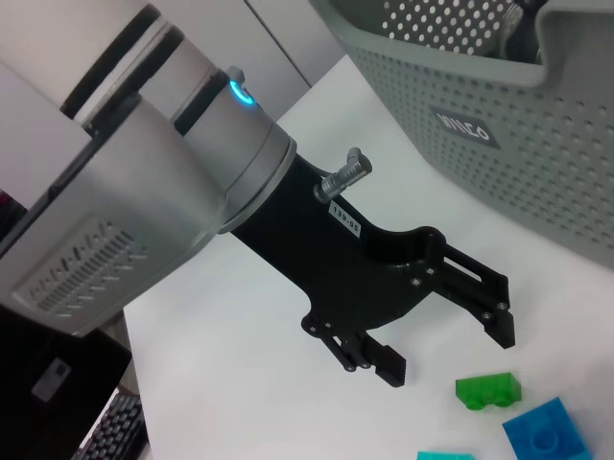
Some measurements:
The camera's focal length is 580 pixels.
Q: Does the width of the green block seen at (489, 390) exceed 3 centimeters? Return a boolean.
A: false
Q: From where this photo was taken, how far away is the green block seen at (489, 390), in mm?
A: 309 millimeters
